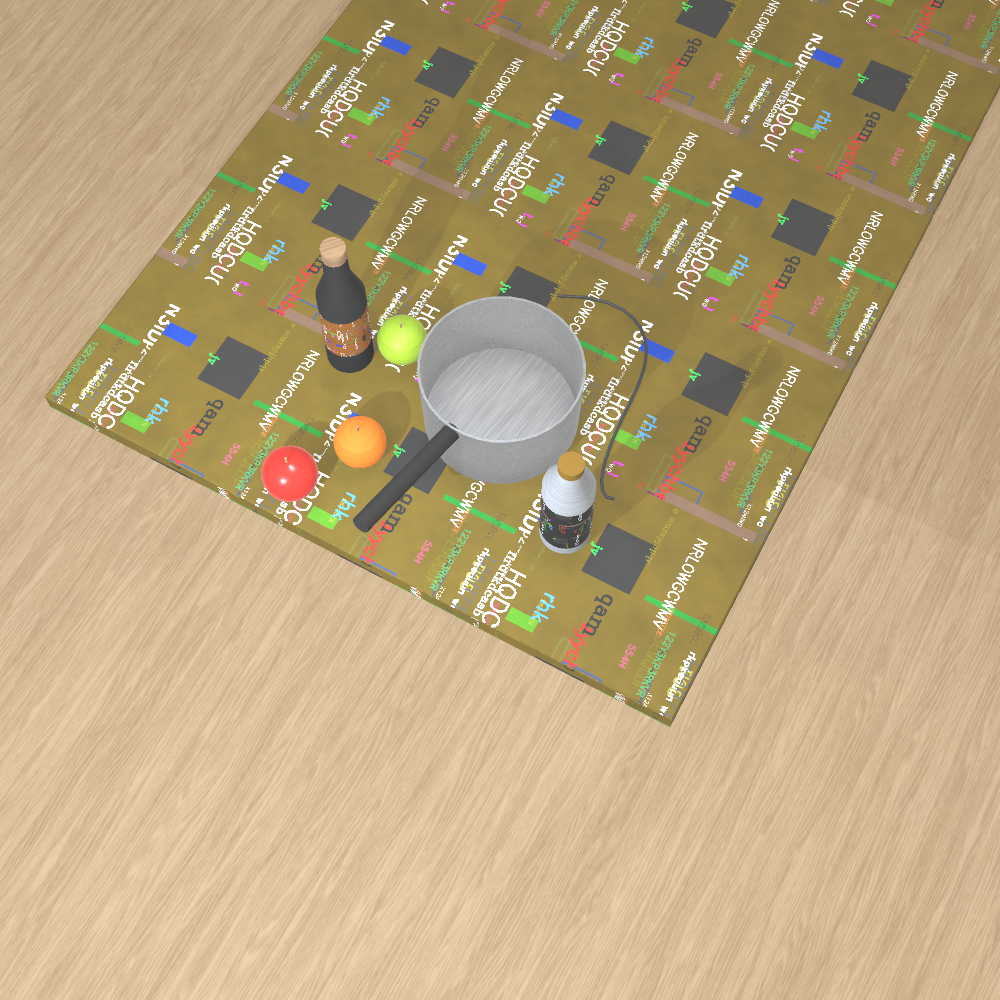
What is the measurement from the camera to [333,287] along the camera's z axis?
1762mm

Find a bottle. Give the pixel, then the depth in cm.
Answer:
[567, 504], 169.1 cm

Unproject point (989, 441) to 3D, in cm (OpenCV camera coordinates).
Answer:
(93.0, -11.1, 286.7)

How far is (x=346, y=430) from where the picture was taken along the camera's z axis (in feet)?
5.952

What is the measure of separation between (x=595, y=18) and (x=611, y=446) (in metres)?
0.693

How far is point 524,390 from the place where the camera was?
1.899 m

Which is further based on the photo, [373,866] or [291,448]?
[373,866]

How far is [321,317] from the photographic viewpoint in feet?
5.968

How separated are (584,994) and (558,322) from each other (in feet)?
3.887

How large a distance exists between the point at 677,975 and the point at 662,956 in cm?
3.8

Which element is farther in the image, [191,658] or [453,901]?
[191,658]

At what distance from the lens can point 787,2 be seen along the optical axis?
7.151 feet

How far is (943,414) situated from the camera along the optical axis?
2.892m

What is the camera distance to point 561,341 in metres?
1.848

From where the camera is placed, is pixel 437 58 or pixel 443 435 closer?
pixel 443 435

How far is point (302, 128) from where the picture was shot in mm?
2080

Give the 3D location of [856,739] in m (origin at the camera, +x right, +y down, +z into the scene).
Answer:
(0.618, 0.415, 2.617)

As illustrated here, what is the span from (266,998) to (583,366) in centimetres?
125.1
